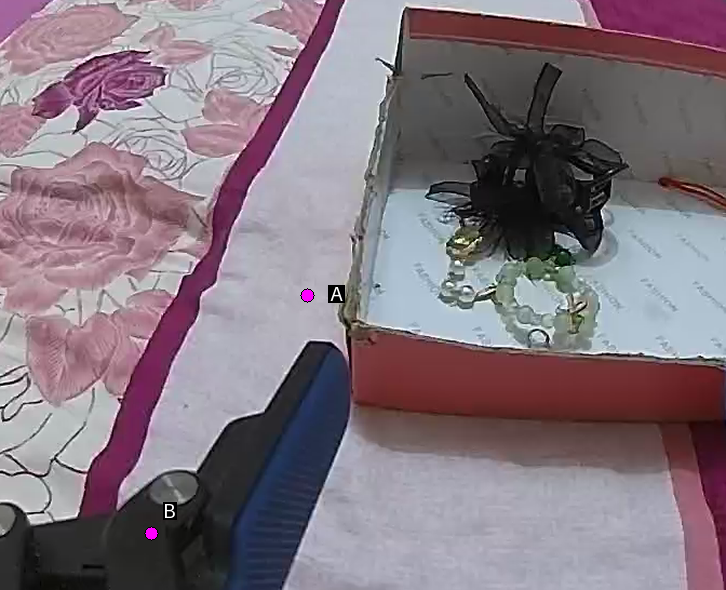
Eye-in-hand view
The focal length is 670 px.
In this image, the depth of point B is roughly 0.076 metres.
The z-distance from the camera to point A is 0.282 metres.
